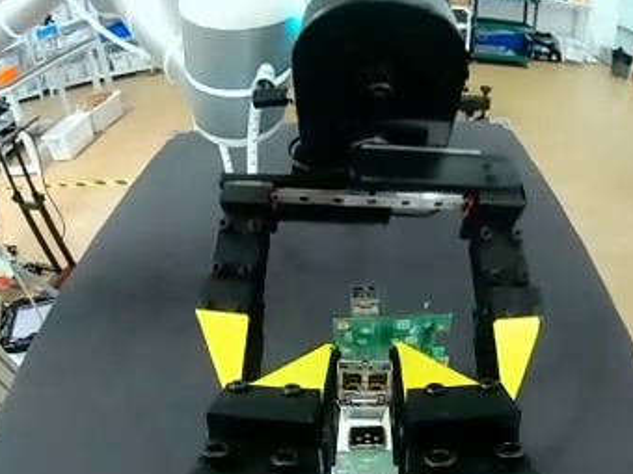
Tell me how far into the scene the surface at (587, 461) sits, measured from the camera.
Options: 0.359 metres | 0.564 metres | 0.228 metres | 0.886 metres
0.228 metres
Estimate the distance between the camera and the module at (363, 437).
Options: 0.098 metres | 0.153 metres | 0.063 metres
0.153 metres
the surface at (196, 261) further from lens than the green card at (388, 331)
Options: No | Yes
Yes
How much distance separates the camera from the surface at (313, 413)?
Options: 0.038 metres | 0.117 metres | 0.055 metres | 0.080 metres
0.080 metres
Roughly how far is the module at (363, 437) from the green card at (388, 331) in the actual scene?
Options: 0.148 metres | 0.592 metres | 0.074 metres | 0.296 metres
0.074 metres
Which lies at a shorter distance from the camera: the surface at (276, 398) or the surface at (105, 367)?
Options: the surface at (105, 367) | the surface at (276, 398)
the surface at (276, 398)
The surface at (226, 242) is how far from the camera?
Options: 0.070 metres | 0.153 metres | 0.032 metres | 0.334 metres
0.153 metres
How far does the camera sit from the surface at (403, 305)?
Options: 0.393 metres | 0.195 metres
0.393 metres
